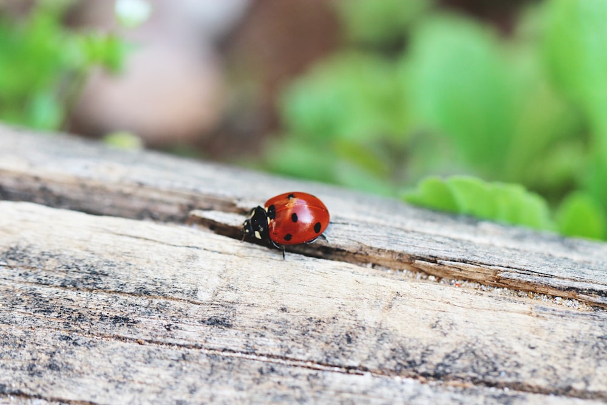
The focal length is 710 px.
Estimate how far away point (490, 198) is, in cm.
7.5
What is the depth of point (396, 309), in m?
0.061
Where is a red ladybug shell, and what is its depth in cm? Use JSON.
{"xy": [295, 218], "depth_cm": 6.7}
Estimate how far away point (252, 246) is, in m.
0.068
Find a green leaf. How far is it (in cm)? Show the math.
Location: (483, 200)
Edge pixels: (406, 193), (549, 212)
Span in pixels = sqrt((549 - 406)^2 + (212 - 193)^2) = 144 px
True span: about 1.5 cm
Distance from the camera = focal length * true span / span in pixels = 710 * 1.5 / 144 = 7.4 cm
